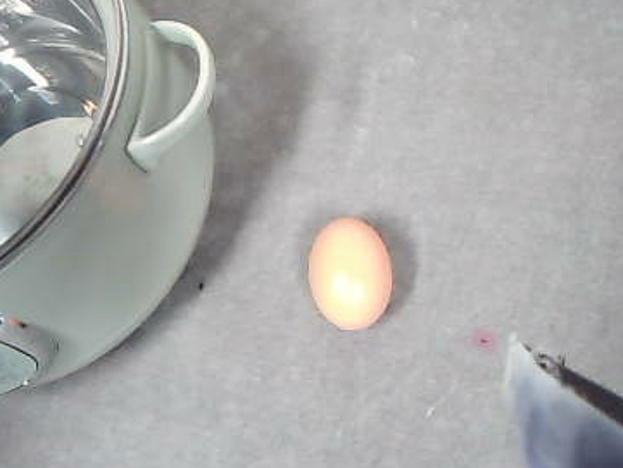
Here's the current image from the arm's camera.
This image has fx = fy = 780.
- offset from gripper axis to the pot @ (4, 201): left 154 mm, then down 94 mm
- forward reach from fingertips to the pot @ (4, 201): 332 mm
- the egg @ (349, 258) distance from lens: 389 mm
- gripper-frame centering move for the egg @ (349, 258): right 47 mm, then down 90 mm
